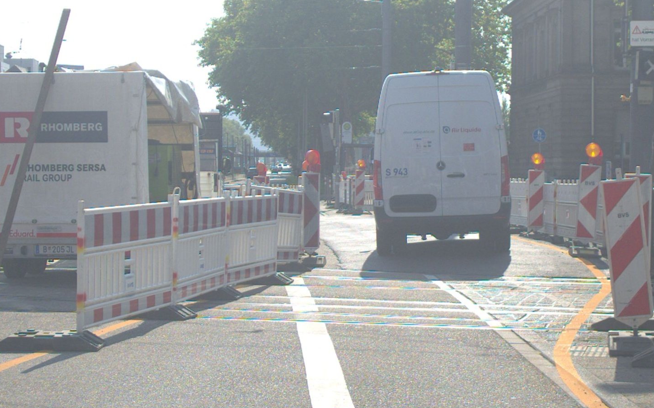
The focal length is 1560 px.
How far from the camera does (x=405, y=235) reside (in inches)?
898

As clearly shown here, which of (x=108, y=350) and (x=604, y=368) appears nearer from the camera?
(x=604, y=368)

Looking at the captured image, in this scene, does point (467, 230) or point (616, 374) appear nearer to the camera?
point (616, 374)

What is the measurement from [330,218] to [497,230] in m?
2.54

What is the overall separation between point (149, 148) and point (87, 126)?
0.75m

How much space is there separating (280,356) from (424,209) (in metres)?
10.3

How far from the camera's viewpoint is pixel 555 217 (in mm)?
28697

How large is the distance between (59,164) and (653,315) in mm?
7753

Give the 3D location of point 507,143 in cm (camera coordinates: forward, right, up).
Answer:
(2170, 251, 84)

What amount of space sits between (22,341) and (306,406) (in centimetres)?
401

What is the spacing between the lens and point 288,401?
9604 millimetres

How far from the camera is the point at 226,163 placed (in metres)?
25.4

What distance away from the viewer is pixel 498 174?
2169 centimetres

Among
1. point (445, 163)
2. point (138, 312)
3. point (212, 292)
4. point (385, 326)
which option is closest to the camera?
point (138, 312)

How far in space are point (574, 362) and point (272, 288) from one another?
669 centimetres

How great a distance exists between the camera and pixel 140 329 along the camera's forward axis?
13269 millimetres

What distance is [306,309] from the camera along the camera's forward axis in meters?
15.0

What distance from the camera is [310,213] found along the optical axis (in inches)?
792

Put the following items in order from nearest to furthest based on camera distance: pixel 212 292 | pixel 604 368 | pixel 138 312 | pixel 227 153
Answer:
pixel 604 368 < pixel 138 312 < pixel 212 292 < pixel 227 153

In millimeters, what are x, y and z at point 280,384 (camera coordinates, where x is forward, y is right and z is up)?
(10229, -305, -1174)

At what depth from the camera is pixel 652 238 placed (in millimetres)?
11707

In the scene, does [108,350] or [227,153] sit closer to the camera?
[108,350]

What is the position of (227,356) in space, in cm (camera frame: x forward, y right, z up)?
(1158, -74, -113)
